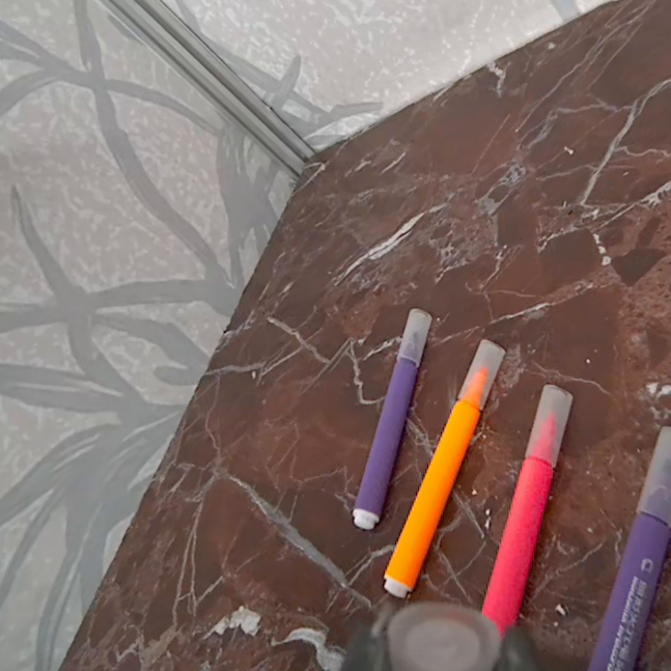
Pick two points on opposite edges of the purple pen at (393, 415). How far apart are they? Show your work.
Physical span ≈ 13.5 cm
Edge pixels: (363, 528), (422, 311)
Span in the image = √((422 - 363)² + (528 - 311)²) = 225 px
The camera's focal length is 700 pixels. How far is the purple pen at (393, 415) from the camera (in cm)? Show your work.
Depth = focal length · physical span / span in the image = 700 · 13.5 / 225 = 42.0 cm
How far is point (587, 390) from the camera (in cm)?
35.5
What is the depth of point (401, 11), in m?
0.69
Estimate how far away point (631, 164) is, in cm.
43.2
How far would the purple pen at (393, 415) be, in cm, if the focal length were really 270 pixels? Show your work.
Depth = focal length · physical span / span in the image = 270 · 13.5 / 225 = 16.2 cm
